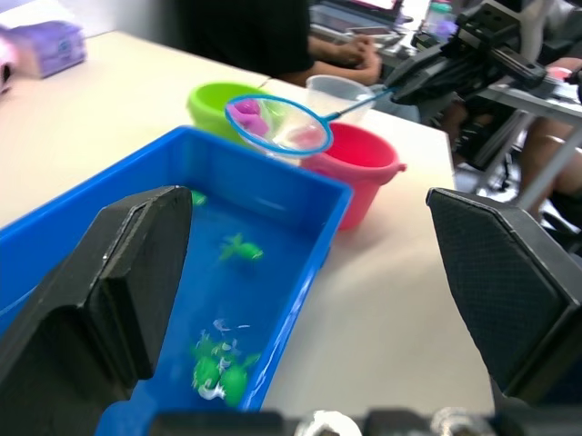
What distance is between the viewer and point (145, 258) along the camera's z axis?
6.4 centimetres

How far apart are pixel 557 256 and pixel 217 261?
11.10 inches

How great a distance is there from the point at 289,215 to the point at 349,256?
3.06 inches

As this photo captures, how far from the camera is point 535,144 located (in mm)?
1291

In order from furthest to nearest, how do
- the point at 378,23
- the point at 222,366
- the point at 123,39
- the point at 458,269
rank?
1. the point at 378,23
2. the point at 123,39
3. the point at 222,366
4. the point at 458,269

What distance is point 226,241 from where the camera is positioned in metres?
0.34

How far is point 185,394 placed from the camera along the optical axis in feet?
0.69

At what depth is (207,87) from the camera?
0.40m

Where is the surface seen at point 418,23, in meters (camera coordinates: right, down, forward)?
(0.531, -0.805, 1.473)

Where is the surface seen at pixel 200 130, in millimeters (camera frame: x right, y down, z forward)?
(-87, -84, 345)

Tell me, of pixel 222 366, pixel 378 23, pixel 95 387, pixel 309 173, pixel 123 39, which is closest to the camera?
pixel 95 387

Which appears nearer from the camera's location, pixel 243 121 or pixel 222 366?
pixel 222 366

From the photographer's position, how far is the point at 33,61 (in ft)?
1.76

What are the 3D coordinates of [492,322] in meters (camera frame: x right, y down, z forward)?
(0.040, 0.021, 0.071)

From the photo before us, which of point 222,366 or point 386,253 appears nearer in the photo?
point 222,366

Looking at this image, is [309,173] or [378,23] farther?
[378,23]

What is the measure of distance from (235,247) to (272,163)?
8.5 cm

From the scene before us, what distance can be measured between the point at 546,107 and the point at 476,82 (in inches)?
37.72

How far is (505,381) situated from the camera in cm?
6.7

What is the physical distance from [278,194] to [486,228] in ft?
0.91

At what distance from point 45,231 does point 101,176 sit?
57mm

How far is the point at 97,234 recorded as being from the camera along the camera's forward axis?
0.06m

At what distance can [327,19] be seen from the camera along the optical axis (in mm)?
1235
